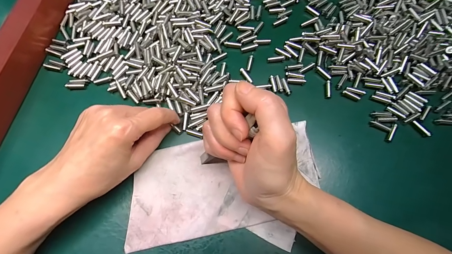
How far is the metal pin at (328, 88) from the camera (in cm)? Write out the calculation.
Endpoints: (327, 80), (328, 98)
Physical size ≈ 2.1 cm
Apparent size = √((328 - 327)² + (98 - 80)²) = 18 px
Focal length ≈ 240 px
Depth = focal length · physical size / apparent size = 240 · 2.1 / 18 = 28.0 cm
